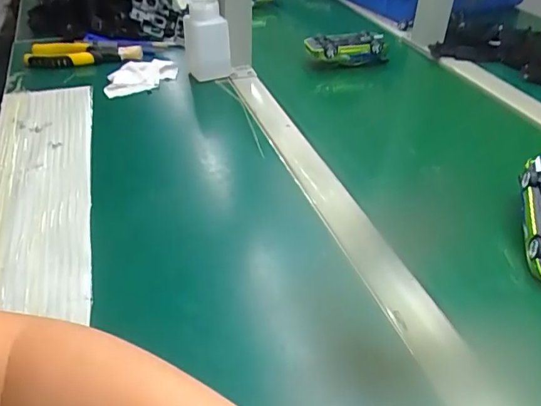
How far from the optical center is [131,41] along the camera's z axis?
2.536 ft

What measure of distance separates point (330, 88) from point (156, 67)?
27.6 centimetres

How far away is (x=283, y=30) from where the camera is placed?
3.357 ft

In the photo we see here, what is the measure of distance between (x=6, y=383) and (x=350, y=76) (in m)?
0.656

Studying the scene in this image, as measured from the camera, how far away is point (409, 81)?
2.703 ft

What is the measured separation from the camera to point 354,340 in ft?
1.674

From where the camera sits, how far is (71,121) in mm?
605

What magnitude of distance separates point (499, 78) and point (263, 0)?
0.482 m

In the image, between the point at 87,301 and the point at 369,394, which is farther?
the point at 369,394

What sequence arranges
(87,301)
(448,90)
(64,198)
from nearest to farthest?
(87,301), (64,198), (448,90)

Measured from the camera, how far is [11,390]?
234mm

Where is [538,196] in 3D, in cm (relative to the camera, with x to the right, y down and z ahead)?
(24.3, -0.6, 42.8)

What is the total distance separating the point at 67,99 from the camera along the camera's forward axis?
2.119ft

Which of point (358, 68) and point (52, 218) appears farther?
point (358, 68)

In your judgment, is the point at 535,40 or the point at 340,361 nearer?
the point at 340,361

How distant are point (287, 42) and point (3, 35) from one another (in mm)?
687

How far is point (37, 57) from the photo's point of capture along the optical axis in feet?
2.382

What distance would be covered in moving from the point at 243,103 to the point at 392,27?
16.08 inches

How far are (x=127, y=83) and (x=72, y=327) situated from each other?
0.476 m

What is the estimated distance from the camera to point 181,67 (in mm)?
731

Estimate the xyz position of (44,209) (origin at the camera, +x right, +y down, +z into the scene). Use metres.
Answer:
(-0.219, 0.006, 0.458)

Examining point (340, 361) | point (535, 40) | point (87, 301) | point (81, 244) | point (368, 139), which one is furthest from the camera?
point (368, 139)

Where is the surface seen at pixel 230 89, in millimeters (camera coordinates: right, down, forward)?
(-54, -154, 638)
